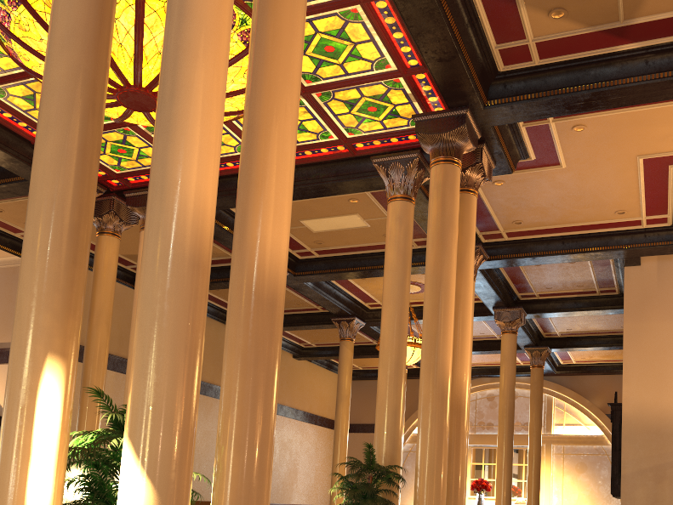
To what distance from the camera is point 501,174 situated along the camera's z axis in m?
10.3

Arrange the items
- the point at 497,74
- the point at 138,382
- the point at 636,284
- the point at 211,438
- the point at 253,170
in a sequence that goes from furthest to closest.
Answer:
1. the point at 211,438
2. the point at 636,284
3. the point at 497,74
4. the point at 253,170
5. the point at 138,382

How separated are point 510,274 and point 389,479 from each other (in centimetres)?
790

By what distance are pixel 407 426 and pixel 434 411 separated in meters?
18.0

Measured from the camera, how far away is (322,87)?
9.09 metres

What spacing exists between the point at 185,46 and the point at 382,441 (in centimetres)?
589

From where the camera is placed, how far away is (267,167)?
4794mm

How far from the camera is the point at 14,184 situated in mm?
11608

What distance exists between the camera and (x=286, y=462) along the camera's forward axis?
2222cm

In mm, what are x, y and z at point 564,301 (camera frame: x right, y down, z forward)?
(5088, 1059, 16448)

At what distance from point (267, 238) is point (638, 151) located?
7.09 m

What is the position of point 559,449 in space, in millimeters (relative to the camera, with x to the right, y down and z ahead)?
(7343, 6288, 23106)

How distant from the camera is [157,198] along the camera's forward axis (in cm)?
393

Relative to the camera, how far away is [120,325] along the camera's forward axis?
16151 millimetres

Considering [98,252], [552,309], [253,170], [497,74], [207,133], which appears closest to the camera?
[207,133]

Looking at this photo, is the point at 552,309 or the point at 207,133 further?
the point at 552,309

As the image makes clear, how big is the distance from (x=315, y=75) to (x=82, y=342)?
8.66 metres

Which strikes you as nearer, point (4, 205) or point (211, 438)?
point (4, 205)

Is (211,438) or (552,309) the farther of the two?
(211,438)

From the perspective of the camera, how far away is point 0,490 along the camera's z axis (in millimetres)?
3771

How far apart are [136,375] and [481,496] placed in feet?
63.5

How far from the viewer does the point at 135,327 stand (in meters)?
3.77

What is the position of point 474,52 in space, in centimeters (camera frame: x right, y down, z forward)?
(139, -201, 814)
